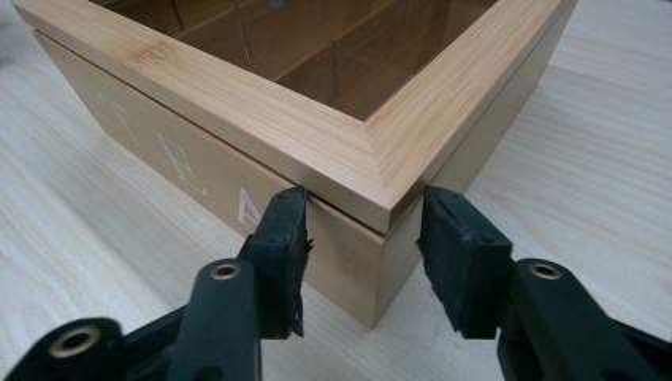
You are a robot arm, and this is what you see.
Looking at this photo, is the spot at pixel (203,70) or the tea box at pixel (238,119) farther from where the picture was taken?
the spot at pixel (203,70)
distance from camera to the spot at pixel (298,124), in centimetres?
around 9.5 cm
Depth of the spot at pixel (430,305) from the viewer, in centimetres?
around 16.0 cm
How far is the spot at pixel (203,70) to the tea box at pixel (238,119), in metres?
around 0.037 m
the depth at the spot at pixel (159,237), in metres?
around 0.189 m
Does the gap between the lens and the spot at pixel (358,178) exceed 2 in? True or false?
true
